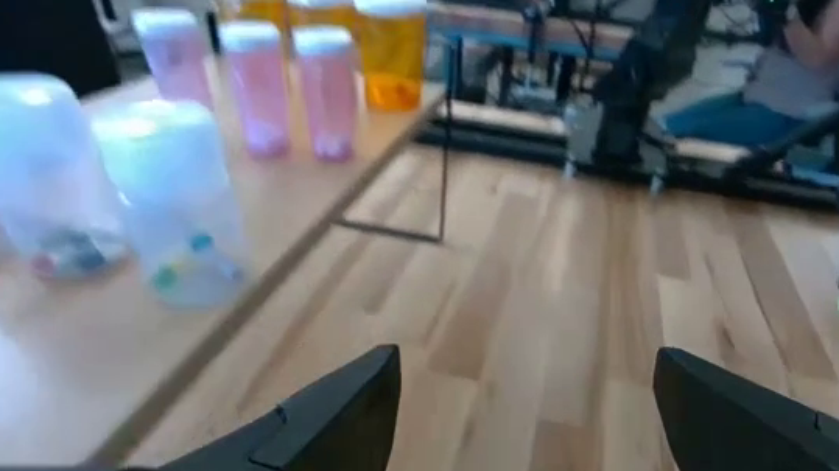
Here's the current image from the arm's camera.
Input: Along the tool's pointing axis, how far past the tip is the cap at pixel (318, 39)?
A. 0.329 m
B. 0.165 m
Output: B
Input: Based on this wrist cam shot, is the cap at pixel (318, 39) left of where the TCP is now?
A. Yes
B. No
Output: A
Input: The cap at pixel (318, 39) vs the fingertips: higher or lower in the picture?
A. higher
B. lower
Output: A
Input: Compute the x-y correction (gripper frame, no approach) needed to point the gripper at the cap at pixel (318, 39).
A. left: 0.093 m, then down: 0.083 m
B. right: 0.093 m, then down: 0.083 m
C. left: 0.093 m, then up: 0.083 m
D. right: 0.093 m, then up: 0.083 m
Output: C
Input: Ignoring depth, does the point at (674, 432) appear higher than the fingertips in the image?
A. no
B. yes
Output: A
